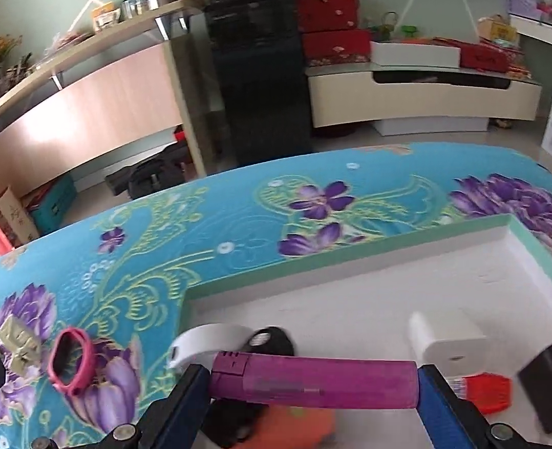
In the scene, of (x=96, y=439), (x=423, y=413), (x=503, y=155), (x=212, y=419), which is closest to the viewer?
(x=423, y=413)

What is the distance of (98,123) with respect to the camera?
47.86 inches

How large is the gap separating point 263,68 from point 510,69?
1.288 metres

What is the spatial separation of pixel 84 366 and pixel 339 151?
0.363m

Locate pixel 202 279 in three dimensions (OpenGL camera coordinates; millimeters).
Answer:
(-65, -46, -268)

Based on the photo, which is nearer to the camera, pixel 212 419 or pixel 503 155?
pixel 212 419

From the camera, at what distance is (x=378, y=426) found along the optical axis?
14.4 centimetres

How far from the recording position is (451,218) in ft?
0.874

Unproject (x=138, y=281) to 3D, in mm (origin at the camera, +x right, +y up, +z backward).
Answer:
(-135, -49, -281)

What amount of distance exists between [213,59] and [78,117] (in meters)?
0.684

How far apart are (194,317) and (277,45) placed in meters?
1.059

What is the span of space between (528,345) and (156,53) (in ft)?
4.602

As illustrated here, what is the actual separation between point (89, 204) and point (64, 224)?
0.541 ft

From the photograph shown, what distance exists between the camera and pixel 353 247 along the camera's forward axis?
0.739 ft

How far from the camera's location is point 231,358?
111mm

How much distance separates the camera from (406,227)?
0.880ft

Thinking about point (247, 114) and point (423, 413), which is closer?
point (423, 413)

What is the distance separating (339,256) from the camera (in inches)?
8.95

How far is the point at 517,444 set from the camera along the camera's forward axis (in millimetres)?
46

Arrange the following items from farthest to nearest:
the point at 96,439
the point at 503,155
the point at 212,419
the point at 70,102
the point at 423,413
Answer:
the point at 70,102, the point at 503,155, the point at 96,439, the point at 212,419, the point at 423,413

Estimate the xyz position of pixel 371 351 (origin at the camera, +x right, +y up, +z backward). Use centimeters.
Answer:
(6.2, -8.1, -18.4)

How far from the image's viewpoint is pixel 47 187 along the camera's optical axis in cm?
129.8
